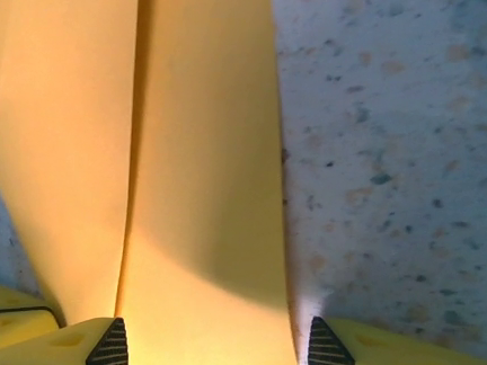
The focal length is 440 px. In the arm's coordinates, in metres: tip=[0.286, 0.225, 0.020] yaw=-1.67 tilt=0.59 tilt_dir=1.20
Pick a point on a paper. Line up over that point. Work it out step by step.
Paper: at (203, 288)
Going straight down, the gripper lands at: (246, 309)
Offset right in the image ≈ -0.012 m
Offset up in the image ≈ 0.002 m
Image right, in the arm's axes = (cos(yaw), sin(yaw)) = (cos(-1.67), sin(-1.67)) = (-0.099, -0.995)
Image up, in the arm's axes = (-sin(yaw), cos(yaw)) = (0.995, -0.099)
Move = offset right × image right + offset up × image up = -0.012 × (-0.099, -0.995) + 0.002 × (0.995, -0.099) = (0.003, 0.012) m
Target = tip + move = (0.286, 0.225) + (0.003, 0.012) = (0.289, 0.237) m
Distance to move = √(0.003² + 0.012²) = 0.012 m
Lined up before the move (within 0.02 m)? 0.012 < 0.02, so yes
